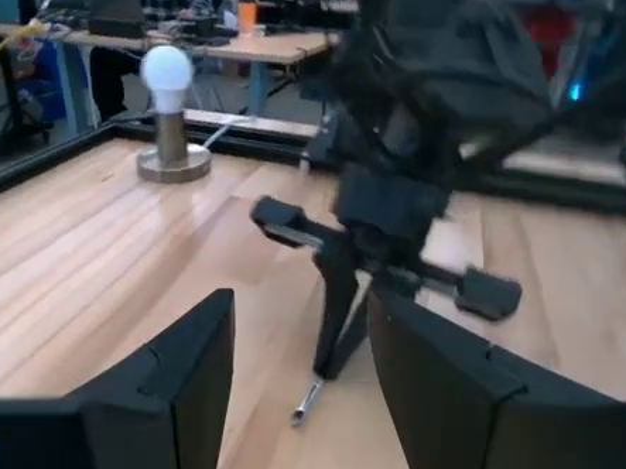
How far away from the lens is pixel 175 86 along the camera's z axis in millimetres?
519

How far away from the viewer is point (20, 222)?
1.449ft

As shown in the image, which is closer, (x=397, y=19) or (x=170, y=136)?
(x=397, y=19)

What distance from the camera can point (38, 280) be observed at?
0.366m

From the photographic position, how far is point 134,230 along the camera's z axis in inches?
17.58

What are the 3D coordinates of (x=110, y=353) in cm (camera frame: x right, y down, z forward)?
(-14.1, 8.3, 30.6)

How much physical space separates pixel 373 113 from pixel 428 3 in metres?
0.062

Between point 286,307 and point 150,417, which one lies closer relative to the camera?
point 150,417

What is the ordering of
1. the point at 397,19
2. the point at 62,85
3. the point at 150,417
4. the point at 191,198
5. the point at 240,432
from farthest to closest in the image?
the point at 62,85
the point at 191,198
the point at 240,432
the point at 397,19
the point at 150,417

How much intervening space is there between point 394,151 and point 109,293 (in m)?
0.251

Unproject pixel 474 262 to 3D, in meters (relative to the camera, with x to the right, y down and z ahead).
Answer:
(0.150, 0.026, 0.450)

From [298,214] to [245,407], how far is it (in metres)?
0.140

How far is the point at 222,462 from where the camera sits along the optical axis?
0.248m

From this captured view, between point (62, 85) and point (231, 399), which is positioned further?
point (62, 85)

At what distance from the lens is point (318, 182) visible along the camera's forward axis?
577 mm

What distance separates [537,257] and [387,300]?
415 millimetres

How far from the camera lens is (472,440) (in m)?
0.067

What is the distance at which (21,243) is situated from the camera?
40.9cm

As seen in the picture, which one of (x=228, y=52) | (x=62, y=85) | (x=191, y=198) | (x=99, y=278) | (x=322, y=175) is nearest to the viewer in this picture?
(x=99, y=278)

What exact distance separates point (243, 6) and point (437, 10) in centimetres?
210.1

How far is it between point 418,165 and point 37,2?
8.619 feet

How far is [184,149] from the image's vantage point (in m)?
0.566

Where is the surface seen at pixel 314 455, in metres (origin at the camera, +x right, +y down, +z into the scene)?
(0.000, 0.124, 0.258)
